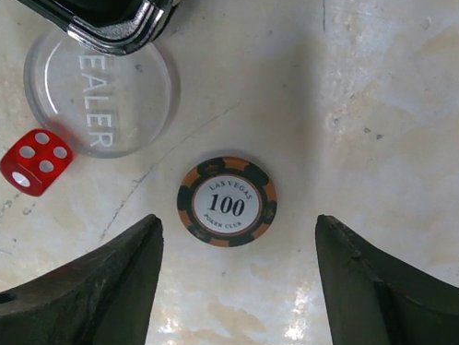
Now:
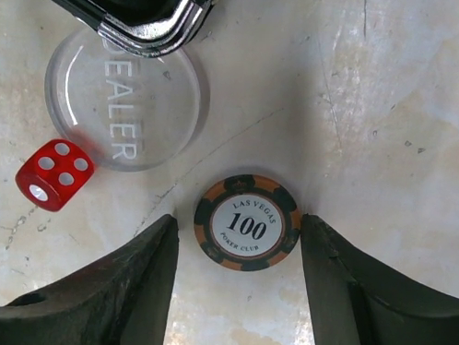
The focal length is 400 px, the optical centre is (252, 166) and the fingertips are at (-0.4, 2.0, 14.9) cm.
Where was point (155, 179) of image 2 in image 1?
[132, 165]
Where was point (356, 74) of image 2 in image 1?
[316, 65]
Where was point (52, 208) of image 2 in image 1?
[35, 194]
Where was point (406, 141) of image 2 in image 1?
[366, 128]
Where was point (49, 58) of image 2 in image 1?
[27, 52]
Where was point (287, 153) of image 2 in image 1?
[256, 139]
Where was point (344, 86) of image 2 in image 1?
[305, 77]
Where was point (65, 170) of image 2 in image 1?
[45, 158]
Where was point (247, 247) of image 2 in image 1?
[230, 224]
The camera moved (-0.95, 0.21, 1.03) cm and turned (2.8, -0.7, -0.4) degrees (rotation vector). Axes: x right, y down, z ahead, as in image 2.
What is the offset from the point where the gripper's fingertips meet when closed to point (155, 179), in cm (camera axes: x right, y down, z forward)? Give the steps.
In image 1: (132, 165)
Lens distortion: small
With the camera's turn undone = (132, 165) rotated by (-2.8, 0.7, 0.4) degrees = (137, 184)
Shift in x = 137 − 155 = -18 px
Pixels from centre = 137 − 252 = -115 px
Depth = (focal length × move right − pixels from centre × move ahead) / shift = (400 × (-0.95) − (-115) × 1.03) / (-18) = (-380 − (-118.45)) / (-18) = -261.55 / (-18) = 14.5 cm
Right of the camera = (x − centre x) × depth / focal length = (155 − 252) × 14.5 / 400 = -3.5 cm
Down from the camera = (y − centre y) × depth / focal length = (179 − 166) × 14.5 / 400 = 0.5 cm
Offset = (right, down, depth) − fingertips = (-3.5, 0.5, 14.5) − (-0.4, 2.0, 14.9) = (-3.1, -1.5, -0.4) cm
Between the fingers? maybe
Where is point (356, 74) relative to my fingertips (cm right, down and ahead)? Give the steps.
In image 1: (316, 65)
Lens distortion: small
With the camera's turn undone = (316, 65) rotated by (-2.8, 0.7, 0.4) degrees = (321, 86)
Shift in x = 321 − 356 = -35 px
Pixels from centre = 321 − 252 = 69 px
Depth = (focal length × move right − pixels from centre × move ahead) / shift = (400 × (-0.95) − 69 × 1.03) / (-35) = (-380 − 71.07) / (-35) = -451.07 / (-35) = 12.9 cm
Right of the camera = (x − centre x) × depth / focal length = (356 − 252) × 12.9 / 400 = 3.4 cm
Down from the camera = (y − centre y) × depth / focal length = (74 − 166) × 12.9 / 400 = -3.0 cm
Offset = (right, down, depth) − fingertips = (3.4, -3.0, 12.9) − (-0.4, 2.0, 14.9) = (3.8, -5.0, -2.0) cm
Between the fingers? no
